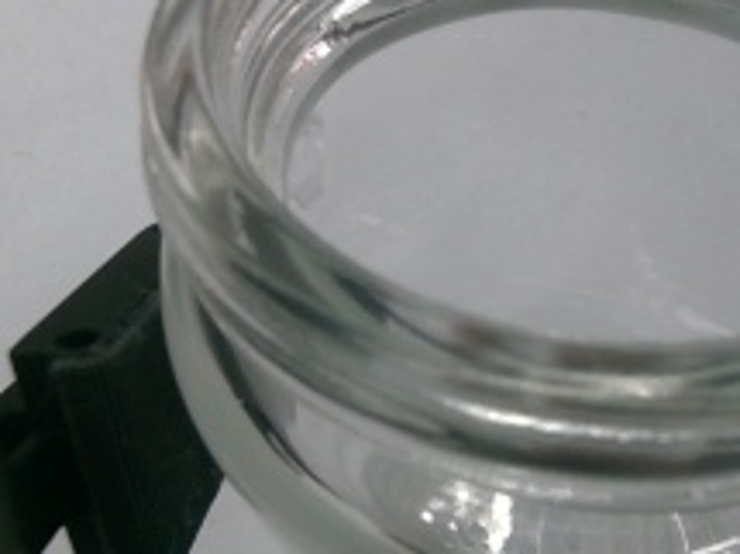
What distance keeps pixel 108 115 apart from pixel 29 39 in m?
0.04

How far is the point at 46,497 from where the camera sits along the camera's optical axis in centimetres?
8.0

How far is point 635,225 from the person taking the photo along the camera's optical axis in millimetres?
179

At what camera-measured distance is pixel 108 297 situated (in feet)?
0.28

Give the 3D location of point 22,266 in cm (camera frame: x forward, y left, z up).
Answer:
(18.9, 7.8, 0.2)

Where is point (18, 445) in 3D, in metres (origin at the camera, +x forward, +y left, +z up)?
(0.080, 0.034, -0.017)

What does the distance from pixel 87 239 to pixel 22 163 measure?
33 millimetres

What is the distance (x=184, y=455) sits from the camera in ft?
0.29

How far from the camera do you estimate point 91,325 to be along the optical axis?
3.26 inches

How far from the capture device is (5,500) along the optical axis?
67 mm

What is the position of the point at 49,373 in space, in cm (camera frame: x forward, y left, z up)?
(7.8, 3.0, -0.9)

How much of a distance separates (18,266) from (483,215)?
0.11m

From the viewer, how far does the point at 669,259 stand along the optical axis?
172 mm

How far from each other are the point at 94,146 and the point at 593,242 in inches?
5.16

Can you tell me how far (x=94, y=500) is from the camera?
0.08m

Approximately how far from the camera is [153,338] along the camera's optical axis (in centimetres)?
8.4
